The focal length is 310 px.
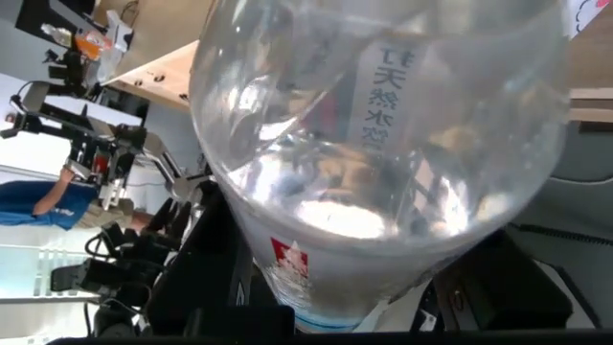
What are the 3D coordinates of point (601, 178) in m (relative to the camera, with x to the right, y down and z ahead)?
(0.840, 0.016, 0.855)

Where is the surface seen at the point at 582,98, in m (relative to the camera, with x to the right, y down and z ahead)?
(0.327, -0.087, 0.354)

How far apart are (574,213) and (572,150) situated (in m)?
0.191

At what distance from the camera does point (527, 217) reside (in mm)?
960

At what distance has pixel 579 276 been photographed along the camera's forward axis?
2.723ft

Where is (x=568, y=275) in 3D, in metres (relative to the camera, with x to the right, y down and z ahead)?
(0.739, 0.286, 0.845)

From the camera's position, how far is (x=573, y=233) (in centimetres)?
86.3

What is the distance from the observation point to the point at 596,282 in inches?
31.65

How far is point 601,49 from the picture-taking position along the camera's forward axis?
1.158 feet

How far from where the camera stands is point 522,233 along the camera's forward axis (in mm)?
957

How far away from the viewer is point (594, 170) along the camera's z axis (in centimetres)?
86.8

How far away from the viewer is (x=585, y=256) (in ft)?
2.731

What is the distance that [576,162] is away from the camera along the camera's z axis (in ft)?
2.964
